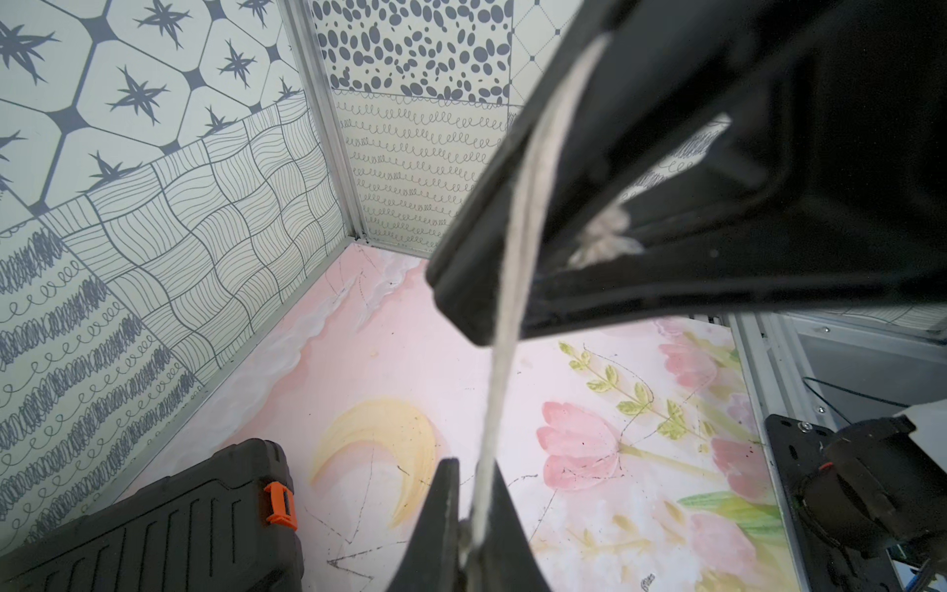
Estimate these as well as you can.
Question: From where the fingers are now, what move reaches the black case at x=189, y=535? Give all three directions.
Answer: left by 24.3 centimetres; down by 22.3 centimetres; forward by 10.5 centimetres

